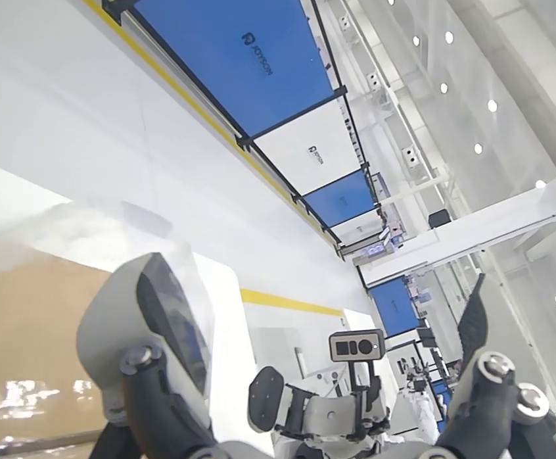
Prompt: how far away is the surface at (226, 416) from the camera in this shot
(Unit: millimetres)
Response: roughly 544 millimetres

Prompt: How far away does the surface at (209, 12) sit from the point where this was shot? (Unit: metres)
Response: roughly 2.165 metres

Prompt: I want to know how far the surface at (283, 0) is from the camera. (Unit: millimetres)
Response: roughly 2164 millimetres

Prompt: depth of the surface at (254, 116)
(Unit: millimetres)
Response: roughly 2941 millimetres

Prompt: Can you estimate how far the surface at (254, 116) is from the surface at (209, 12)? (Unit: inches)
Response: roughly 35.3 inches

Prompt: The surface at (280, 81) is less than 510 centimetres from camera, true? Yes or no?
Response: yes

